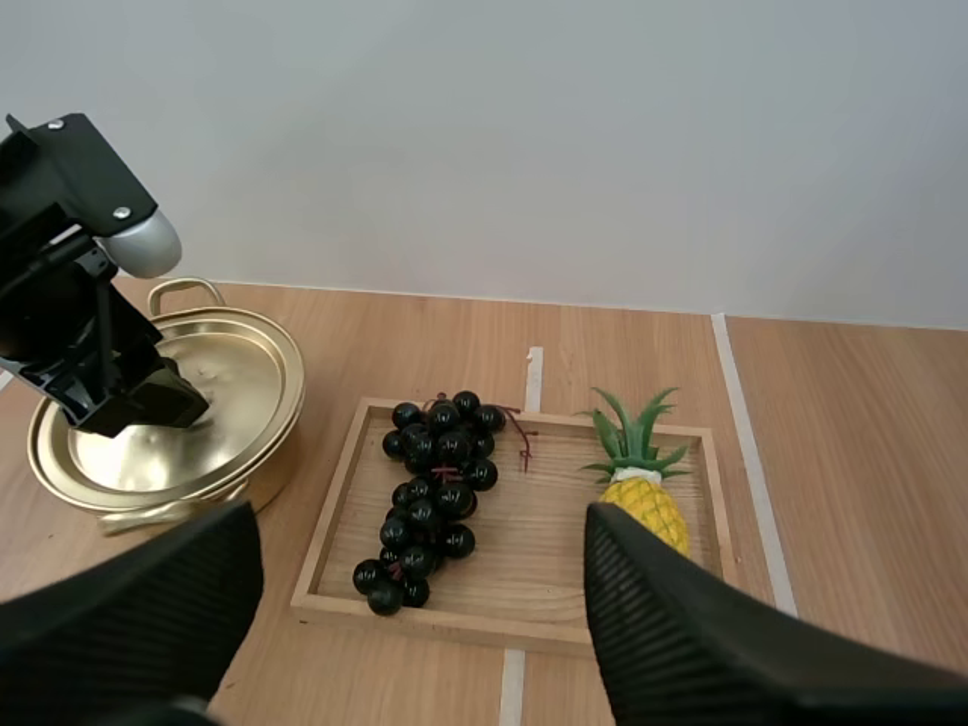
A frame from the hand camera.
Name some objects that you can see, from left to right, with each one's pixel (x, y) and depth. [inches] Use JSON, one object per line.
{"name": "gold metal pot", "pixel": [250, 372], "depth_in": 15.8}
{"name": "wooden tray", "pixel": [521, 586], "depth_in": 14.3}
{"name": "yellow toy pineapple", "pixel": [636, 471], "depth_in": 14.2}

